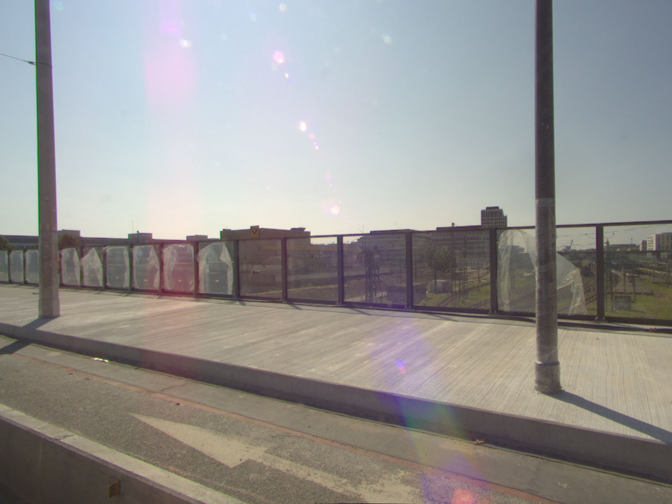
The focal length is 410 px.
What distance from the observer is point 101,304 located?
12.5m

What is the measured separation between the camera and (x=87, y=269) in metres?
19.0

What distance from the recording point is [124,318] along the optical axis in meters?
9.76

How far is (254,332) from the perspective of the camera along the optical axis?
25.0 ft

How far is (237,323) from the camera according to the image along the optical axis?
8.69m

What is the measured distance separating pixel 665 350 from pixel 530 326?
2172mm

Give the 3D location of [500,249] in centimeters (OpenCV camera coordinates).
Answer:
(352, -6, 861)

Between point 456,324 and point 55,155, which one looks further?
point 55,155

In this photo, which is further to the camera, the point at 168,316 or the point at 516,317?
the point at 168,316

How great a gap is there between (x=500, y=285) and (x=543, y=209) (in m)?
4.88

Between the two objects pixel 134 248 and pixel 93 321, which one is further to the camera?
pixel 134 248

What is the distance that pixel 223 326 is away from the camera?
27.5 feet

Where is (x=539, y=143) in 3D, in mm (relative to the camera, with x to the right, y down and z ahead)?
(2055, -1048, 4051)

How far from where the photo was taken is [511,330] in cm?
706

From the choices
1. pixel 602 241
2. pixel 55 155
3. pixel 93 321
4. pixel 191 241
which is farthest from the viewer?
pixel 191 241

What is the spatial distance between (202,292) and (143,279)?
3.49m

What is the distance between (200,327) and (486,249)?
241 inches

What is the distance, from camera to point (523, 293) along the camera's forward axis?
8.39 metres

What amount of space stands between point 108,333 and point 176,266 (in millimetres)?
7387

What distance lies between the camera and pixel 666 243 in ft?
22.9

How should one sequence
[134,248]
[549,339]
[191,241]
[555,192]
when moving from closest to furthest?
[555,192] → [549,339] → [191,241] → [134,248]

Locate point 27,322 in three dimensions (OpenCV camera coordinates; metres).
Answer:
(-6.87, 1.53, 9.63)

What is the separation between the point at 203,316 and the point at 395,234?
192 inches
